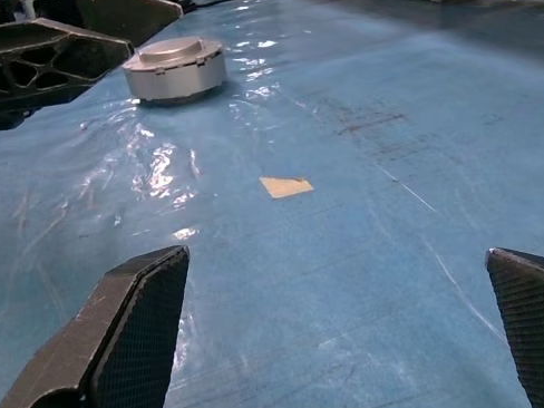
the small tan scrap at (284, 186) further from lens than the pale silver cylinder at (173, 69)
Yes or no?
no
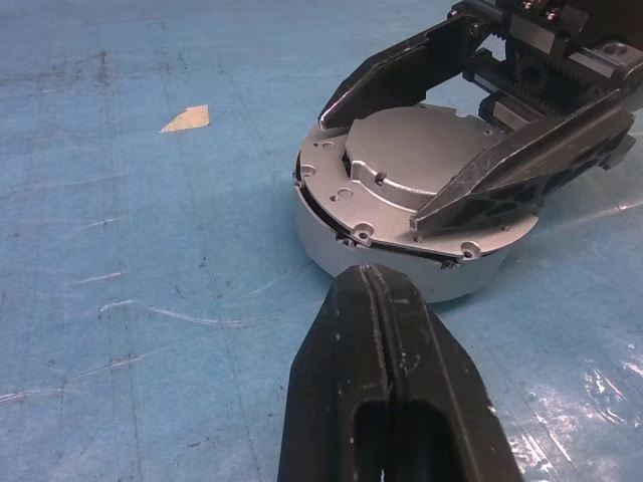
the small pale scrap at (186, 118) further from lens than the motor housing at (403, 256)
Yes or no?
yes
